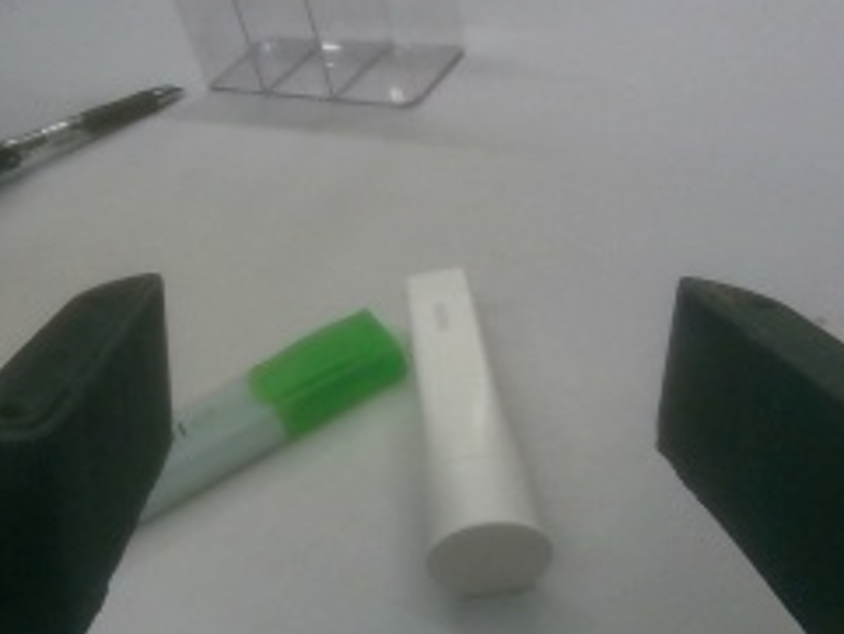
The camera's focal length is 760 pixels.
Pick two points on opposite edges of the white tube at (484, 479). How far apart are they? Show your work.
Real size ≈ 7.5 cm
Edges: (471, 300), (493, 594)
Apparent size = √((493 - 471)² + (594 - 300)²) = 295 px
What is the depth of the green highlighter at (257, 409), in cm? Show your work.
Real size ≈ 2.1 cm
Edges: (241, 380), (279, 447)
Apparent size = √((279 - 241)² + (447 - 380)²) = 77 px
Distance from the camera = focal length × real size / apparent size = 760 × 2.1 / 77 = 20.7 cm
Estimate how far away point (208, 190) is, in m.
0.33
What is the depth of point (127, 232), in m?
0.32
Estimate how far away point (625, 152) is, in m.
0.28
